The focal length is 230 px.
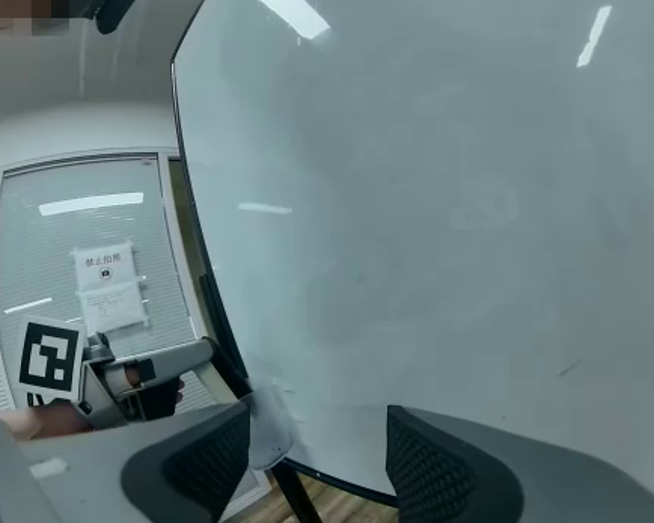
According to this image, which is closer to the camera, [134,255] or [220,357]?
[220,357]

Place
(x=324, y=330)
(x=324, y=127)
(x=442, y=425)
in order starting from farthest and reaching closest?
(x=324, y=330)
(x=324, y=127)
(x=442, y=425)

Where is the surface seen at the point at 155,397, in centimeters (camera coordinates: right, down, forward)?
(-18.2, 13.7, 17.7)

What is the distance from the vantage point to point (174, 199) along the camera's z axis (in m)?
1.308

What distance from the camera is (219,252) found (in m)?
0.295

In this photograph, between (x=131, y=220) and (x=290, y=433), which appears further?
(x=131, y=220)

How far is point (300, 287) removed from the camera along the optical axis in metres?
0.201

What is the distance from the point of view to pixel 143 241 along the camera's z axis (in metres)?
1.110

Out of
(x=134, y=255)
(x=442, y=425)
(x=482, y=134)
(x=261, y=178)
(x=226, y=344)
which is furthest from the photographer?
(x=134, y=255)

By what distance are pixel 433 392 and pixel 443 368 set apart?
0.021 m

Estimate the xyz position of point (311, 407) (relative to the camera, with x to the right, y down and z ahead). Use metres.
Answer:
(-0.016, 0.155, 0.211)

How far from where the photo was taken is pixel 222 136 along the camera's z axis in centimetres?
26.3

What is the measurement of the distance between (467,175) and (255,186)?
0.621 feet

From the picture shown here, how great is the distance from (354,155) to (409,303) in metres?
0.106

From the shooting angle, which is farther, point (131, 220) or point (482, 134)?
point (131, 220)

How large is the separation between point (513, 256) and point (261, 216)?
0.684ft

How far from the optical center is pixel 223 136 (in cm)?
26.1

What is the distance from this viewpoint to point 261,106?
211mm

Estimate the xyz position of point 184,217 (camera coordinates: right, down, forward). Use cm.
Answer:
(-91.0, -30.8, 133.5)

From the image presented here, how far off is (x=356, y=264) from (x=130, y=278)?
136.1cm

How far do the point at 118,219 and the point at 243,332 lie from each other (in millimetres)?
1382

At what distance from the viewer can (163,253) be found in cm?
116.7

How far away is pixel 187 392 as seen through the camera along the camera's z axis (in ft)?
3.176
